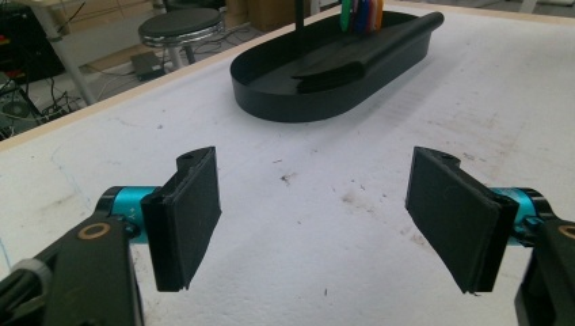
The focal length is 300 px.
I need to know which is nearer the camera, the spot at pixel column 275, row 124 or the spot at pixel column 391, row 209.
the spot at pixel column 391, row 209
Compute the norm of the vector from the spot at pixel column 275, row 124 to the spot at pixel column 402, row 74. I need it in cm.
17.2 centimeters
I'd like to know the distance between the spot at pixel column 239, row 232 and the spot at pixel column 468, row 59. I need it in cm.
35.4 centimeters
